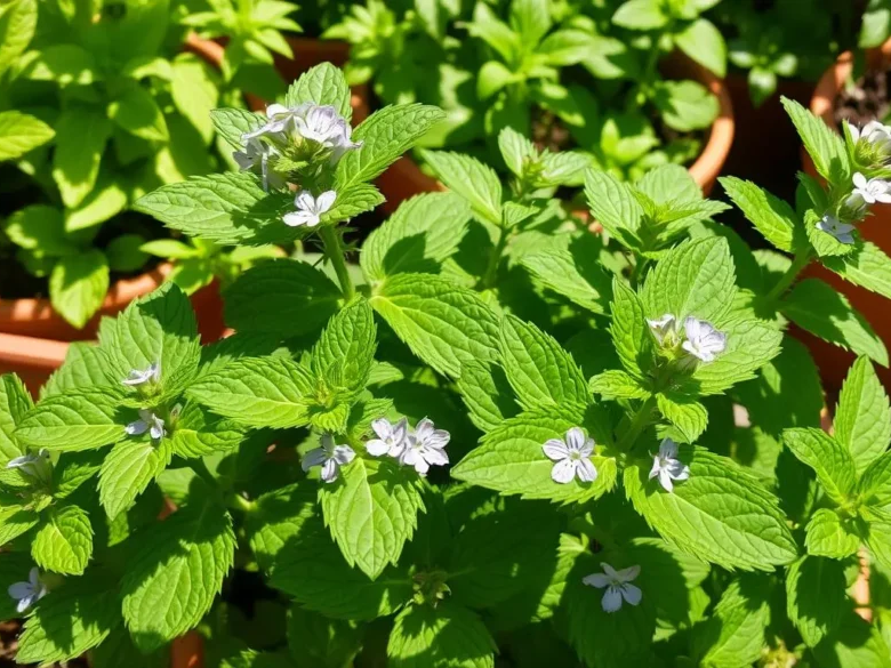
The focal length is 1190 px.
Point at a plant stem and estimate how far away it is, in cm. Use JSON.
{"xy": [337, 259], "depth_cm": 47.0}
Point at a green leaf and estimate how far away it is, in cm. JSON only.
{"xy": [715, 514], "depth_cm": 43.1}
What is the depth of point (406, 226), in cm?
51.5
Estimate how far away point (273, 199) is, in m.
0.447
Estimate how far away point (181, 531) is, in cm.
46.3
